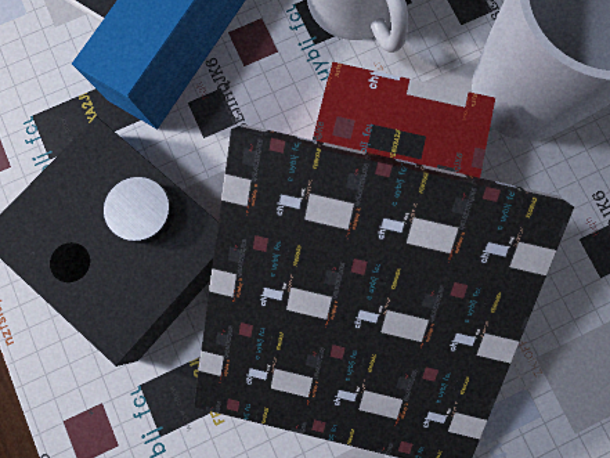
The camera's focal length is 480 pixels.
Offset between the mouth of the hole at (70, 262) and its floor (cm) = 2.8
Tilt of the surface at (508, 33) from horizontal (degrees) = 87
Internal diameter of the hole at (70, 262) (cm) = 2.4
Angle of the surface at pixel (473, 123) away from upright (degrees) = 90
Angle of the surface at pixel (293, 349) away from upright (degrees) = 61
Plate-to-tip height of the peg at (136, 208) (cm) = 1.1
